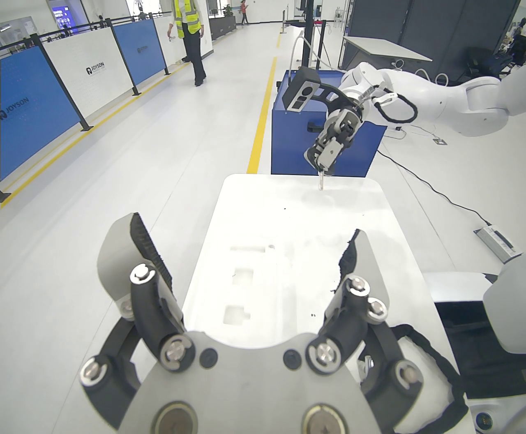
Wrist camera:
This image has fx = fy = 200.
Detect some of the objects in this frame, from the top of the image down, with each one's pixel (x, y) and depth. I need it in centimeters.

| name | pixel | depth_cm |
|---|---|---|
| green potted plant | [227, 10] | 548.8 |
| dark gray partition panel | [383, 19] | 277.8 |
| blue barrier banner | [138, 41] | 348.1 |
| white barrier banner | [174, 50] | 459.0 |
| white table | [380, 53] | 177.7 |
| white barrier banner | [90, 65] | 265.8 |
| blue cabinet | [291, 138] | 76.0 |
| white table | [266, 270] | 49.1 |

